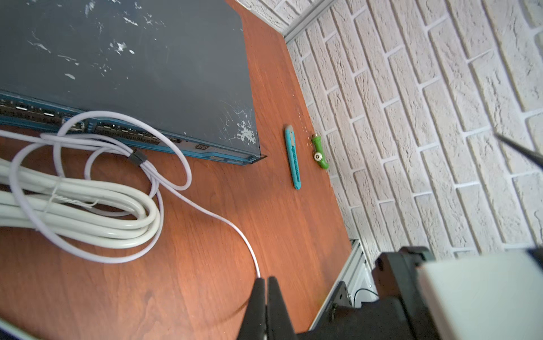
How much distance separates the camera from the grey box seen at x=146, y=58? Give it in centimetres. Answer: 20.6 cm
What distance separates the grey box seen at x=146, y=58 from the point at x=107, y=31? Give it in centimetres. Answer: 3.5 cm
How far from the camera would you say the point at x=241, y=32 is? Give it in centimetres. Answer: 36.7 cm
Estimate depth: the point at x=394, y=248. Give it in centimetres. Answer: 61.2 cm
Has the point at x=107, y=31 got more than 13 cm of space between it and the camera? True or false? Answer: True
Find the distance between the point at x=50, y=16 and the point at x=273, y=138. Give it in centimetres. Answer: 33.1 cm
